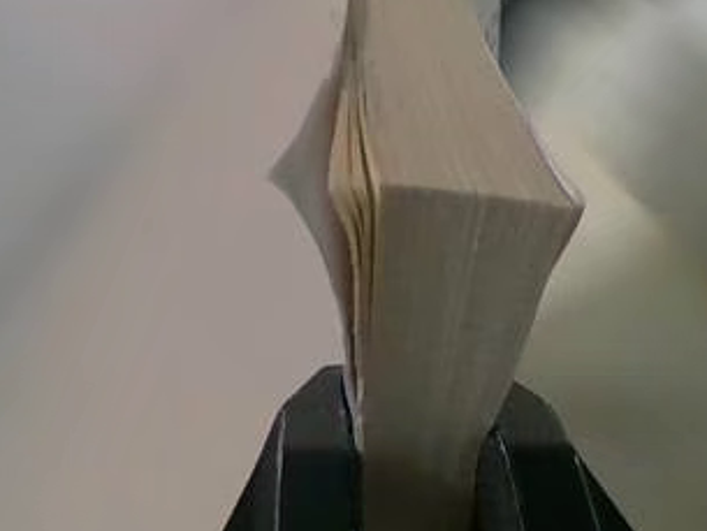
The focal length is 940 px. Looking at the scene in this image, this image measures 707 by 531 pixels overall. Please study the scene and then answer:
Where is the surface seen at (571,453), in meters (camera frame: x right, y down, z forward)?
(0.019, 0.016, 0.081)

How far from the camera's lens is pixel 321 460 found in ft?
0.27

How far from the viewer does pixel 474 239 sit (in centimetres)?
7.7

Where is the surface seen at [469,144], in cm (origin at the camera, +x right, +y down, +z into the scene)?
(1.0, -1.0, 8.1)

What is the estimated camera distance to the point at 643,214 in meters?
0.30

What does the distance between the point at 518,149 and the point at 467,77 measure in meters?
0.01

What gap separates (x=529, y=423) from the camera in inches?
3.31

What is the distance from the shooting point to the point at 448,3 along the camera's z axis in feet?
0.36

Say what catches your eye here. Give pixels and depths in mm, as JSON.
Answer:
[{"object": "book", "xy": [436, 214], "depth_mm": 76}]

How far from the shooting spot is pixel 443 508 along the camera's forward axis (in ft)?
0.29

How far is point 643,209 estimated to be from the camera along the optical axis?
0.30 metres

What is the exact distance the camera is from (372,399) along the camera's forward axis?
8.2 centimetres
